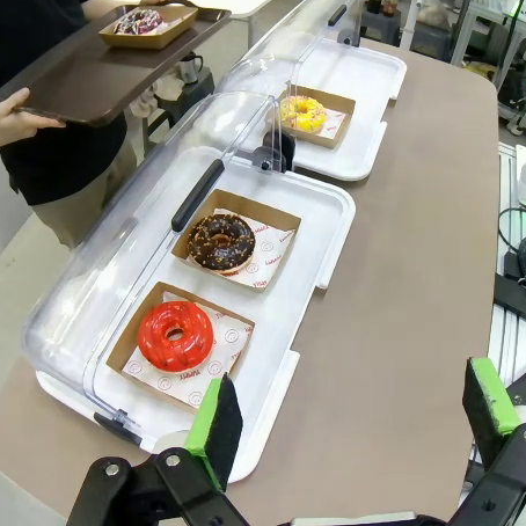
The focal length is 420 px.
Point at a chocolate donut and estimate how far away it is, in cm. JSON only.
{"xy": [223, 241], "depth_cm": 57.0}
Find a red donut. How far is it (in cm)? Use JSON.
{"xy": [168, 320], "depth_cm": 48.5}
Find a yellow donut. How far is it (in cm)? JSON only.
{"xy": [302, 114], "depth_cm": 74.7}
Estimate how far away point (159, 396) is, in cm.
45.1
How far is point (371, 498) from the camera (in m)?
0.429
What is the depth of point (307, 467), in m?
0.443
